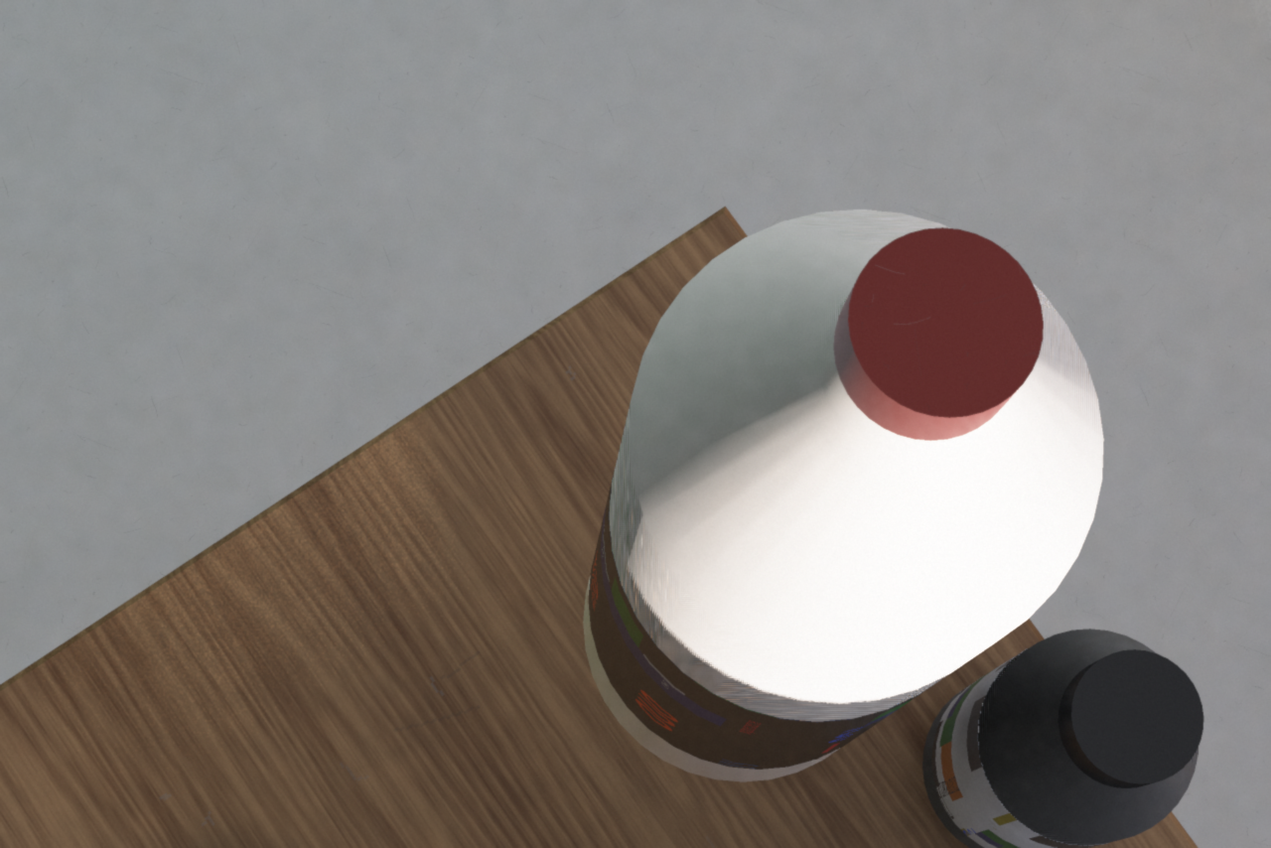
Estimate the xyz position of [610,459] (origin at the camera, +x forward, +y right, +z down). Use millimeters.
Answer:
(673, -7, 10)

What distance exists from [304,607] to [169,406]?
873 mm

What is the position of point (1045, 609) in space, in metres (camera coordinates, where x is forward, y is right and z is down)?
(1.507, 0.259, 0.117)

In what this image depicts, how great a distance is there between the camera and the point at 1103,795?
549 mm

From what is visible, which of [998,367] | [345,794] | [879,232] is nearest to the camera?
[998,367]

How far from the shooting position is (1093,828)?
0.56 metres

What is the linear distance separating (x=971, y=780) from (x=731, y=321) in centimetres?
22.0

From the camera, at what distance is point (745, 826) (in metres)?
0.65

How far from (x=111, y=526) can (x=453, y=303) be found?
0.26 meters

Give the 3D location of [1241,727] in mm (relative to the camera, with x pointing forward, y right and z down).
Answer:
(1497, 381, 191)

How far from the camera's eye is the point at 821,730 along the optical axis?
52.3 cm

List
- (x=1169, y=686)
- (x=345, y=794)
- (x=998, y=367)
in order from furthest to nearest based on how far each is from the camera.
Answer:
(x=345, y=794), (x=1169, y=686), (x=998, y=367)

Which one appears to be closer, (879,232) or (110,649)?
(879,232)

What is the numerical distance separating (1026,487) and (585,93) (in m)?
1.19

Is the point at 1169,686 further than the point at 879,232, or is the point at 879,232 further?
the point at 1169,686

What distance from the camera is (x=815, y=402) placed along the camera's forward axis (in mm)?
387

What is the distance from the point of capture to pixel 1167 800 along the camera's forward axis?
1.841 ft

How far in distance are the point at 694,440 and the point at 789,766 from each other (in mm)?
216

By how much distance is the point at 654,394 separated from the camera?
430 millimetres

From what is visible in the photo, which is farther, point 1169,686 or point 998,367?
point 1169,686

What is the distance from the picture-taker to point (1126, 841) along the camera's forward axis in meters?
0.66

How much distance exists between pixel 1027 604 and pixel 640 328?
26.9 cm

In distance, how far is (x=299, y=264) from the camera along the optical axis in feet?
5.02
